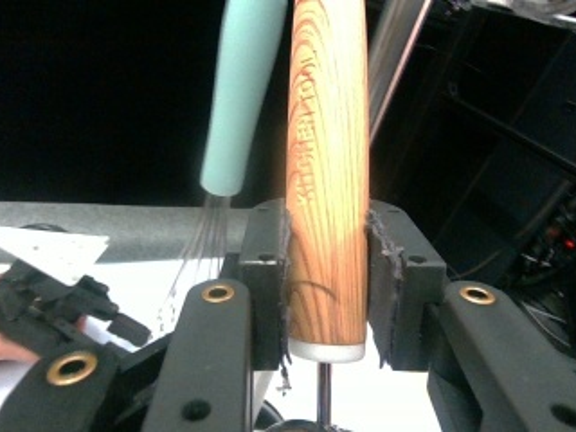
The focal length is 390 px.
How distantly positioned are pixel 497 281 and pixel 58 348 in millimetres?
1558

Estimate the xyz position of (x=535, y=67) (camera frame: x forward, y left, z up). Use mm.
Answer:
(1169, -743, 446)

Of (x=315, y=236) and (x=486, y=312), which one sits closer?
(x=486, y=312)

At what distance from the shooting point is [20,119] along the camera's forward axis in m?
1.104

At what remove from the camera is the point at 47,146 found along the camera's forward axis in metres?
1.182

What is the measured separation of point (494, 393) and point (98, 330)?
451 millimetres

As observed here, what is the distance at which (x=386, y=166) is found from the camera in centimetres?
154.8

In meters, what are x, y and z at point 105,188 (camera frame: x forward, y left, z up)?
(1.344, 0.631, 0.096)

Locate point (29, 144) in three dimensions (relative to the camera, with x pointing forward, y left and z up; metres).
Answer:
(1.160, 0.774, 0.213)

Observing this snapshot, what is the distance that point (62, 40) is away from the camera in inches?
39.89

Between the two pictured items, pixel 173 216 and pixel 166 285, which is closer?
pixel 166 285

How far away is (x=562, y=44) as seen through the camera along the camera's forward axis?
1123mm

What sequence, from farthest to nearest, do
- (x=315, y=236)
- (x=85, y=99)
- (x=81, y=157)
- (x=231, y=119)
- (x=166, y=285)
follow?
(x=81, y=157) > (x=85, y=99) > (x=166, y=285) > (x=231, y=119) > (x=315, y=236)

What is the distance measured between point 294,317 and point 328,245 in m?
0.019

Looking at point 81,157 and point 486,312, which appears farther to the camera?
point 81,157

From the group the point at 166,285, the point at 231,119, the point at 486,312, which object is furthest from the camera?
the point at 166,285

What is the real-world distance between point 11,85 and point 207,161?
1144 mm

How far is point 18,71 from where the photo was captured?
102.3cm

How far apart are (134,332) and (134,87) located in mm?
969

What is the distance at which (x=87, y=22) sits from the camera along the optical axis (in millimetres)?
1005

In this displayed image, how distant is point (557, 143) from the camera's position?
1276mm

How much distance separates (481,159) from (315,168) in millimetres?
1345

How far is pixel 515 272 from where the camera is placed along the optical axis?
5.339 ft
